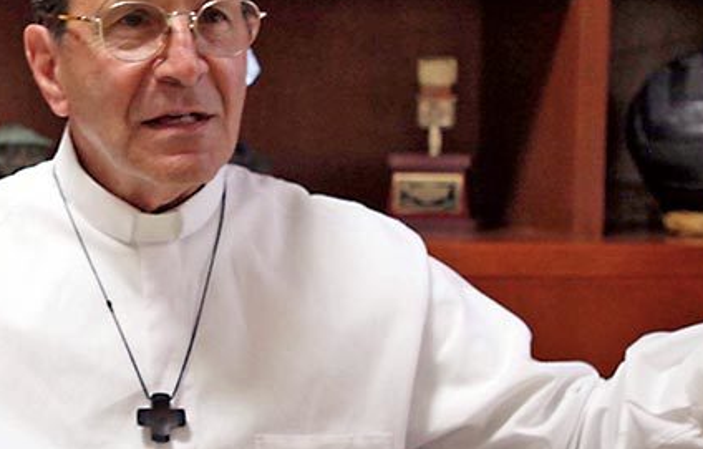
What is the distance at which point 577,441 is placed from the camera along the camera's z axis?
1.75m

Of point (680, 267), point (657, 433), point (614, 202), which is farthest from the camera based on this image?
point (614, 202)

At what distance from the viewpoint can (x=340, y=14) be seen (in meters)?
2.81

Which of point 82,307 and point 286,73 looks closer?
point 82,307

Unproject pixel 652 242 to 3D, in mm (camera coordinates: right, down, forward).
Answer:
(460, 30, 2454)

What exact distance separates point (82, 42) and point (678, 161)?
117 centimetres

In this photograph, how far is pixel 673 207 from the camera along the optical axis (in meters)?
2.59

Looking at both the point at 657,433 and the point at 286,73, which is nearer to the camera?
the point at 657,433

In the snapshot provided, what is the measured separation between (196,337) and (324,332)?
15 cm

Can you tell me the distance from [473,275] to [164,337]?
724 millimetres

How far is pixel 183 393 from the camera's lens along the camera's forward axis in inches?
68.2

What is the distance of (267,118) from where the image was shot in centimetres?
278

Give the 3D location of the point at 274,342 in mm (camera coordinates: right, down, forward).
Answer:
(-90, 137, 1807)

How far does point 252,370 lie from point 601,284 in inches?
31.3

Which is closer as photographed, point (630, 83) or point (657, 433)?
point (657, 433)

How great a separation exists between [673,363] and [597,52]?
3.00 ft

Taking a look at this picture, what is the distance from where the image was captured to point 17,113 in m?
2.68

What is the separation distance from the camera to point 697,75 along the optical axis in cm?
255

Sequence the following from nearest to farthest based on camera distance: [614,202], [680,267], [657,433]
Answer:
[657,433] < [680,267] < [614,202]

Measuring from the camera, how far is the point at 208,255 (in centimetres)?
183

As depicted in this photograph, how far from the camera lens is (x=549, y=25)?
8.52ft

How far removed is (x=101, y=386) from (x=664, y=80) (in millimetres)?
1230

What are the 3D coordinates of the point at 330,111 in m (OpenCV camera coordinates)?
(-0.04, -0.20, 2.80)
